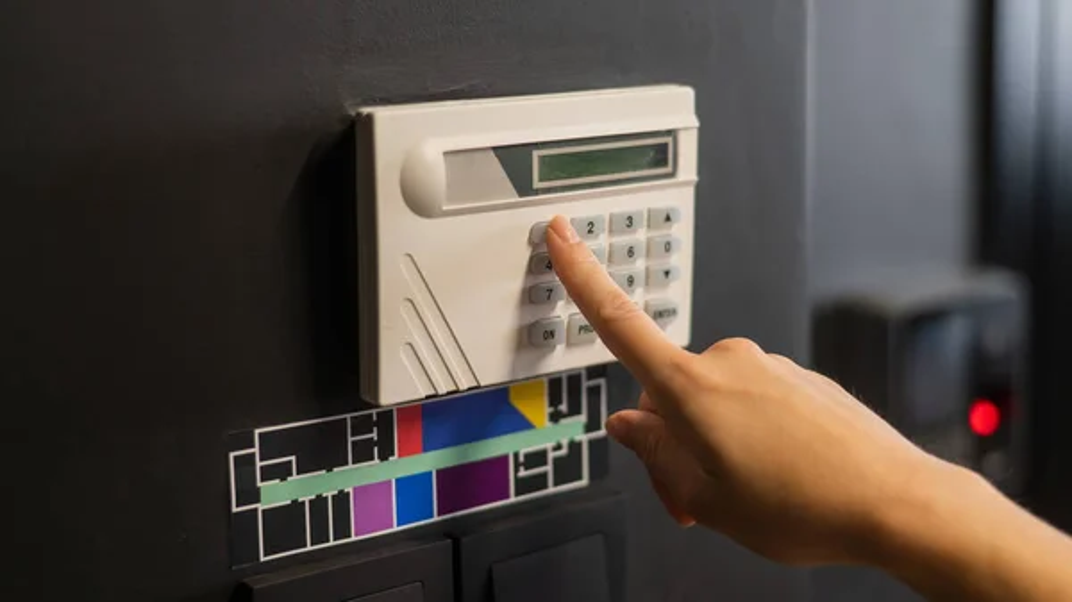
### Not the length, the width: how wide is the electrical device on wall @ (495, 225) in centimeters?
about 15.8 centimeters

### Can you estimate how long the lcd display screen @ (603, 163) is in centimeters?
about 5.7 centimeters

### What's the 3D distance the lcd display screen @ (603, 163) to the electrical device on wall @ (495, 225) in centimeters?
about 5.8 centimeters

